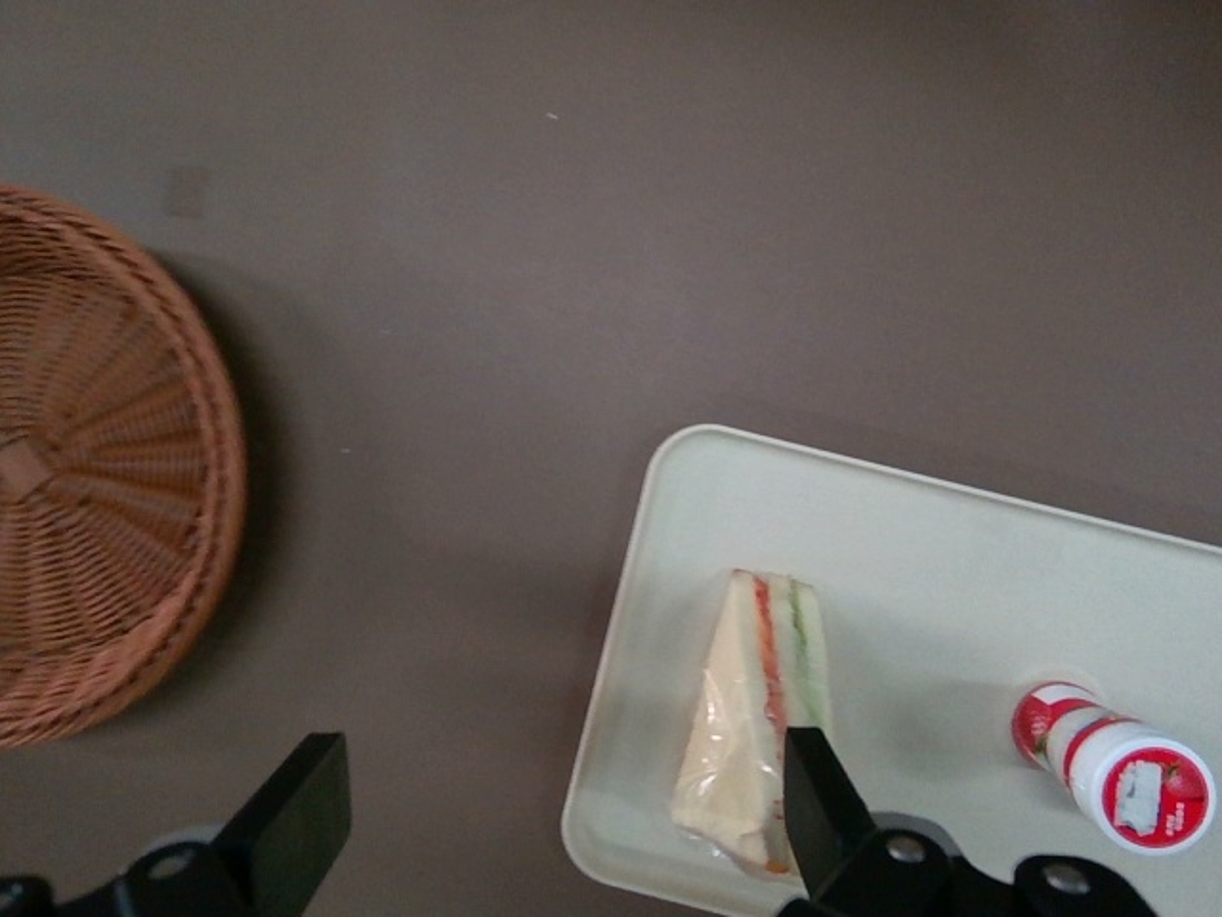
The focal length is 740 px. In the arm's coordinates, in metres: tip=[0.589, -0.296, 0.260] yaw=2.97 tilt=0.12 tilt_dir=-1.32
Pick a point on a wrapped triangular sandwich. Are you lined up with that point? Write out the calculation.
Wrapped triangular sandwich: at (755, 715)
Going straight down, the gripper lands at: (616, 537)
Offset right in the image ≈ 0.070 m
Offset up in the image ≈ -0.081 m
Image right, in the arm's axes = (cos(yaw), sin(yaw)) = (cos(2.97), sin(2.97)) = (-0.985, 0.171)
Image up, in the arm's axes = (-sin(yaw), cos(yaw)) = (-0.171, -0.985)
Move = offset right × image right + offset up × image up = 0.070 × (-0.985, 0.171) + (-0.081) × (-0.171, -0.985) = (-0.055, 0.092) m
New position = tip + move = (0.589, -0.296) + (-0.055, 0.092) = (0.534, -0.204) m
Length of the move = √((-0.055)² + 0.092²) = 0.107 m
Lined up (within 0.02 m)? 0.107 ≥ 0.02, so no
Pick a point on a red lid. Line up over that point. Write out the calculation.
Red lid: at (1117, 767)
Going straight down, the gripper lands at: (616, 537)
Offset right in the image ≈ 0.225 m
Offset up in the image ≈ -0.091 m
Image right, in the arm's axes = (cos(yaw), sin(yaw)) = (cos(2.97), sin(2.97)) = (-0.985, 0.171)
Image up, in the arm's axes = (-sin(yaw), cos(yaw)) = (-0.171, -0.985)
Move = offset right × image right + offset up × image up = 0.225 × (-0.985, 0.171) + (-0.091) × (-0.171, -0.985) = (-0.206, 0.128) m
New position = tip + move = (0.589, -0.296) + (-0.206, 0.128) = (0.383, -0.168) m
Length of the move = √((-0.206)² + 0.128²) = 0.243 m
Already lined up (within 0.02 m)? 0.243 ≥ 0.02, so no
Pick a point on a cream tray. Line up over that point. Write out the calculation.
Cream tray: at (915, 575)
Going straight down, the gripper lands at: (616, 537)
Offset right in the image ≈ 0.165 m
Offset up in the image ≈ -0.022 m
Image right, in the arm's axes = (cos(yaw), sin(yaw)) = (cos(2.97), sin(2.97)) = (-0.985, 0.171)
Image up, in the arm's axes = (-sin(yaw), cos(yaw)) = (-0.171, -0.985)
Move = offset right × image right + offset up × image up = 0.165 × (-0.985, 0.171) + (-0.022) × (-0.171, -0.985) = (-0.159, 0.050) m
New position = tip + move = (0.589, -0.296) + (-0.159, 0.050) = (0.430, -0.246) m
Length of the move = √((-0.159)² + 0.050²) = 0.167 m
Already lined up (within 0.02 m)? 0.167 ≥ 0.02, so no
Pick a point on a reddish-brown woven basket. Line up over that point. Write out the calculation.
Reddish-brown woven basket: at (96, 497)
Going straight down, the gripper lands at: (616, 537)
Offset right in the image ≈ -0.295 m
Offset up in the image ≈ 0.027 m
Image right, in the arm's axes = (cos(yaw), sin(yaw)) = (cos(2.97), sin(2.97)) = (-0.985, 0.171)
Image up, in the arm's axes = (-sin(yaw), cos(yaw)) = (-0.171, -0.985)
Move = offset right × image right + offset up × image up = -0.295 × (-0.985, 0.171) + 0.027 × (-0.171, -0.985) = (0.286, -0.077) m
New position = tip + move = (0.589, -0.296) + (0.286, -0.077) = (0.875, -0.373) m
Length of the move = √(0.286² + (-0.077)²) = 0.296 m
Already lined up (within 0.02 m)? 0.296 ≥ 0.02, so no
